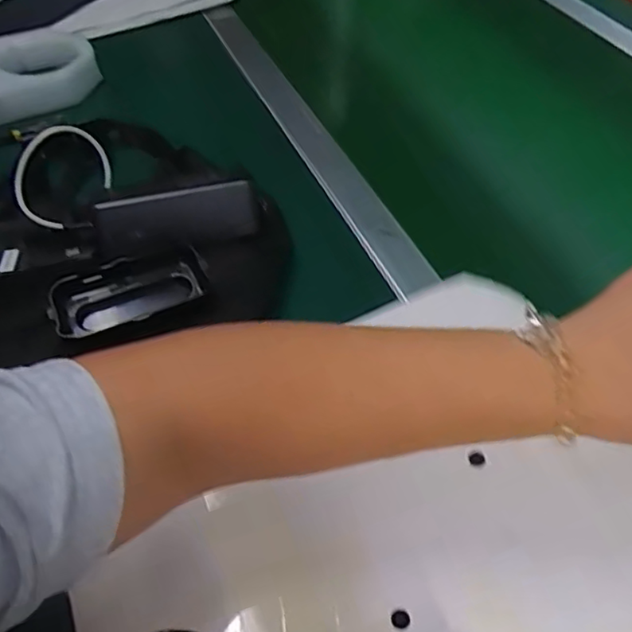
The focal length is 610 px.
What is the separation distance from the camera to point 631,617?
32.0cm

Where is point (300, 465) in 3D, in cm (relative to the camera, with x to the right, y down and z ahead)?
(-0.8, 7.2, 29.6)

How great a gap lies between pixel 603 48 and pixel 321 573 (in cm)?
90.7

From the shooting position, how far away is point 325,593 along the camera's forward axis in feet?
1.119

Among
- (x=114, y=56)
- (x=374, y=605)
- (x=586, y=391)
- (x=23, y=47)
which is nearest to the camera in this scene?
(x=586, y=391)

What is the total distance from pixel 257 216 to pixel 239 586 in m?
0.283

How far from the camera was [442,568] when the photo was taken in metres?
0.342

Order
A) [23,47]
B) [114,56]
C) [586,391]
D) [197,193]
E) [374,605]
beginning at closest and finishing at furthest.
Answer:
[586,391], [374,605], [197,193], [23,47], [114,56]

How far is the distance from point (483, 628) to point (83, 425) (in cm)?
23.2

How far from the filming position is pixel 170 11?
81.1 cm

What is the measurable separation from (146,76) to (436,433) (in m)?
0.762

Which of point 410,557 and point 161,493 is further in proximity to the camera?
point 410,557

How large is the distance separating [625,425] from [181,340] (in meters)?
0.211

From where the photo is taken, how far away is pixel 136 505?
0.282 metres

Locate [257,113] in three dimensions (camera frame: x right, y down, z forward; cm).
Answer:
(-9.0, -31.2, 94.0)

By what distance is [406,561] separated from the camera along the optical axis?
1.138ft

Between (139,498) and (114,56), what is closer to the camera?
(139,498)

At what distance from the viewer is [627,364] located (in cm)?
26.6

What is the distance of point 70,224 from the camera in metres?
0.472

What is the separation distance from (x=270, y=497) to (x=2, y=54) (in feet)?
2.005

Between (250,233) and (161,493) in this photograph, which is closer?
(161,493)

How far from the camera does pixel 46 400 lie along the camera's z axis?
254 millimetres

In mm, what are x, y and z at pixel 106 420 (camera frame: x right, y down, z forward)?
(-89, 45, 260)
